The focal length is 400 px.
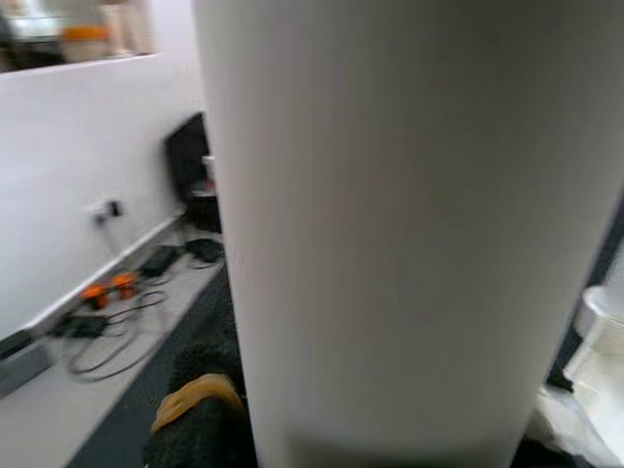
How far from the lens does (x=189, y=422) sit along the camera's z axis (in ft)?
0.248

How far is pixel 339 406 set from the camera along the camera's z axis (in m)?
0.060

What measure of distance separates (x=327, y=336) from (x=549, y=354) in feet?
0.118

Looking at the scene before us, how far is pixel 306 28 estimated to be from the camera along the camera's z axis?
0.044 meters

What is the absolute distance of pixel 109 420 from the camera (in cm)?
26.7

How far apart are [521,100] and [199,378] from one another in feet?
0.244

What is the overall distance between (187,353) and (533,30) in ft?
0.282

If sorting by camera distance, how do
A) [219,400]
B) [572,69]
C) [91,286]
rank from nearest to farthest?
1. [572,69]
2. [219,400]
3. [91,286]

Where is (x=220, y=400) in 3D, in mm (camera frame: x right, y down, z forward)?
(-18, 33, 76)

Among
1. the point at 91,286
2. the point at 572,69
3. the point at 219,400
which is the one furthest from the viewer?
the point at 91,286

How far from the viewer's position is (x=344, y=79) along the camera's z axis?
0.147ft

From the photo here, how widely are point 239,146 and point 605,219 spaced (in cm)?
6.0

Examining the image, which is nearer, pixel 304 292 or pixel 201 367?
pixel 304 292

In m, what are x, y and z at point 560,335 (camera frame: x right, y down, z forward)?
(0.040, 0.017, 0.063)

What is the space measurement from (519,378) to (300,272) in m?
0.038

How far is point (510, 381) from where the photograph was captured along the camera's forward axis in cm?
6.0

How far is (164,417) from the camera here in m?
0.080

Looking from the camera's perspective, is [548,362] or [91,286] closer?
[548,362]

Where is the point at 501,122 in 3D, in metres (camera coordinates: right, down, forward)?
(0.022, -0.012, 0.045)

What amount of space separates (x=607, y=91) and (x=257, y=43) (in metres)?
0.041

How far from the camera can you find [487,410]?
62 mm

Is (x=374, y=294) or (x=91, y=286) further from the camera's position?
(x=91, y=286)

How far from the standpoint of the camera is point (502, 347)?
5.6 centimetres
